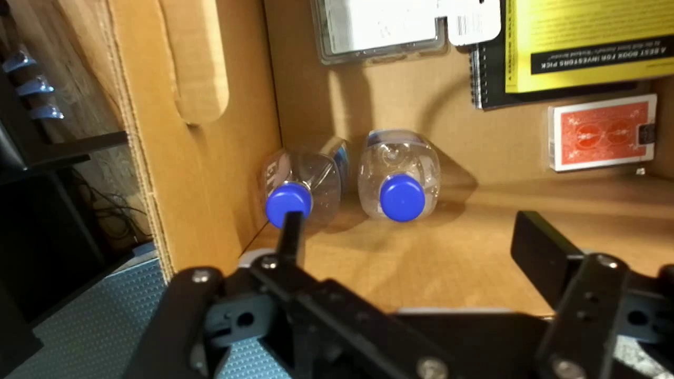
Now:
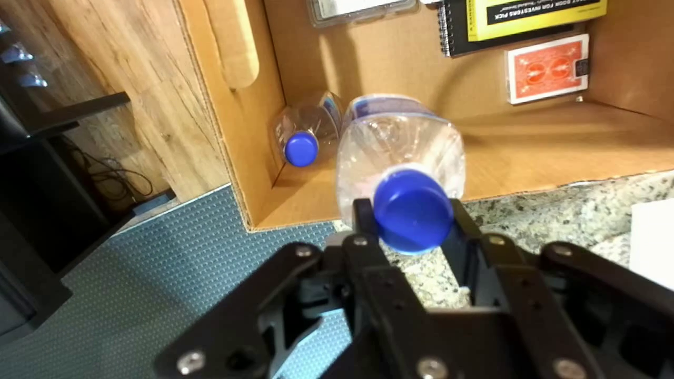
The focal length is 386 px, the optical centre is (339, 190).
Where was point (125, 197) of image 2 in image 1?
[127, 236]
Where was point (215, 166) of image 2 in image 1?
hidden
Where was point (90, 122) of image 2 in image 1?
[100, 156]
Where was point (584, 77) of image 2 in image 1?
[650, 145]
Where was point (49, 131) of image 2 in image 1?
[50, 162]
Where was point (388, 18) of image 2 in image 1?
[411, 59]
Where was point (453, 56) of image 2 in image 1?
[485, 108]
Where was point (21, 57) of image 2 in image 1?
[42, 88]
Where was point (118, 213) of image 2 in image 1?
[117, 252]
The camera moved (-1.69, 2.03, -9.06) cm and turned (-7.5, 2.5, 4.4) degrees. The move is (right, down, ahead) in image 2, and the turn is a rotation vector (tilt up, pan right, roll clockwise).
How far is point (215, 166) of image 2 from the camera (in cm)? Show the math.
Same point in image 1: hidden, so can't triangulate
Depth ≈ 150.3 cm
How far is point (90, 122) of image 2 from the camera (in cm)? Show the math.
Same point in image 1: (100, 156)
Lens distortion: small
With the camera's turn undone = (100, 156) rotated by (7.5, -2.5, -4.4) degrees = (68, 123)
Shift in x = 68 - 90 = -22 px
Pixels from centre = 68 - 339 = -271 px
Depth = (focal length × move right - pixels from centre × move ahead) / shift = (386 × (-1.69) - (-271) × (-9.06)) / (-22) = (-652.34 - 2455.26) / (-22) = -3107.6 / (-22) = 141.3 cm
